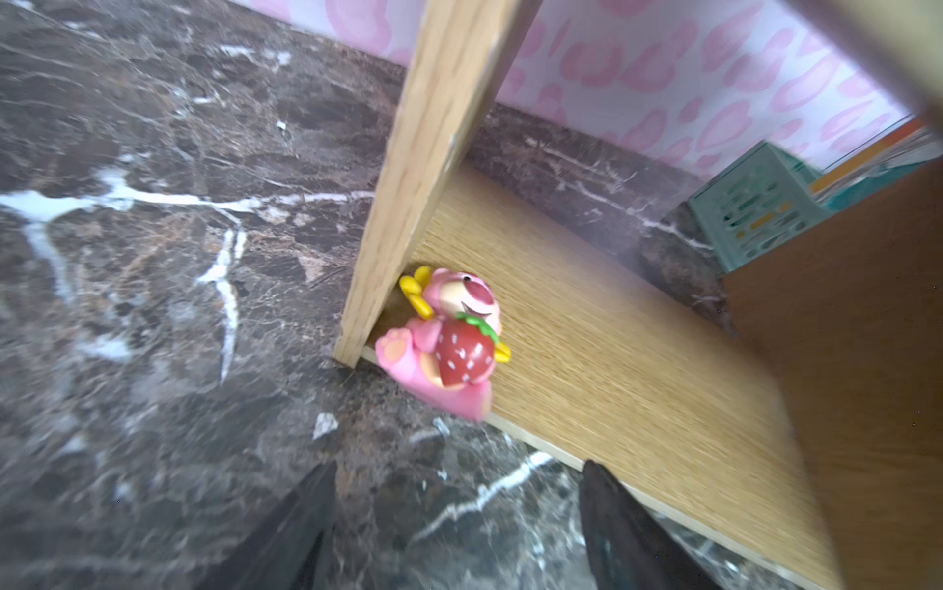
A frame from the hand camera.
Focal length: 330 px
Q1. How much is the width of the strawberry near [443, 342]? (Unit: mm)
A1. 20 mm

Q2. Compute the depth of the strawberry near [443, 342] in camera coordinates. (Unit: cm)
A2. 11.3 cm

